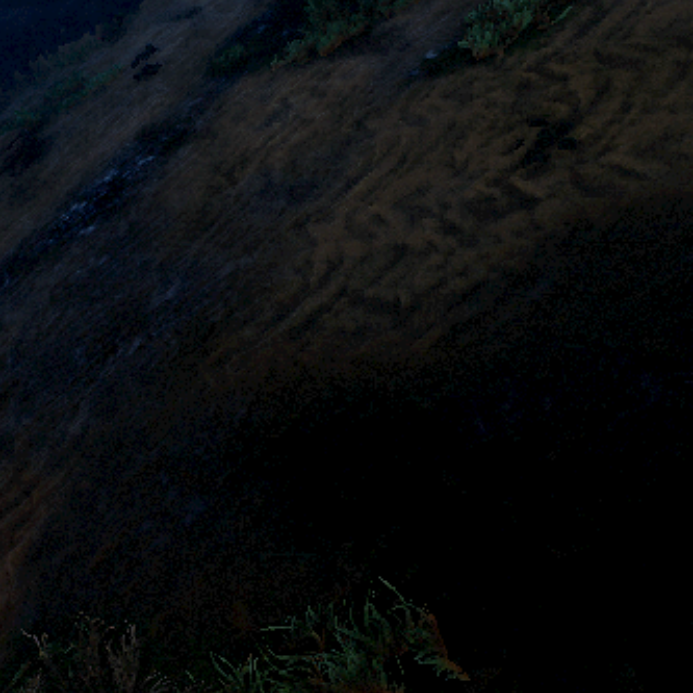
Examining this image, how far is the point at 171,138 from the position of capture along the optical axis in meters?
8.34

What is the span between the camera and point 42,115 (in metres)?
13.4

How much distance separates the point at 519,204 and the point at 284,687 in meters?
2.92

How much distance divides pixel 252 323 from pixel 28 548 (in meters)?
1.86

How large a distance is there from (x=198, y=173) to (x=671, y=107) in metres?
4.36

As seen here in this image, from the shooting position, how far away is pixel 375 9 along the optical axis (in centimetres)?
821

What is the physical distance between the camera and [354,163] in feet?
17.4

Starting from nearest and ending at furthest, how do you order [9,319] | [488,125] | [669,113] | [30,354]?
[669,113] → [488,125] → [30,354] → [9,319]

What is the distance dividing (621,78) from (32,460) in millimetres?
4449

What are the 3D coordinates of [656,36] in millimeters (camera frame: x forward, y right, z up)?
(4876, 1952, 1931)

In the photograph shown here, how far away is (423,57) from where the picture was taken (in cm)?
634

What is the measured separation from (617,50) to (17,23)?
18.0 meters

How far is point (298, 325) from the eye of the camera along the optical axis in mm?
3954

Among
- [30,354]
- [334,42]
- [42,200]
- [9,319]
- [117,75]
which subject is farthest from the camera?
[117,75]

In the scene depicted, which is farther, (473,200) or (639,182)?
(473,200)

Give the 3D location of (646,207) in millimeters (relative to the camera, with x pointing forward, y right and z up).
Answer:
(3559, 1435, 640)

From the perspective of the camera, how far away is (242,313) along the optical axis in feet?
14.1

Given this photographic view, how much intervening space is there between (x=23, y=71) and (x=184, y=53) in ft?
28.5

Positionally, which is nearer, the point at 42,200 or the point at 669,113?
the point at 669,113

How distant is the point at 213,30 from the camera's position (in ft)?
39.2

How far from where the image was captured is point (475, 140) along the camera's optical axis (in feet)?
15.5

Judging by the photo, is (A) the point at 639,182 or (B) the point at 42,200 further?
(B) the point at 42,200

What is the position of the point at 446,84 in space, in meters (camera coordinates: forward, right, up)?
(5.65, 0.73, 1.97)
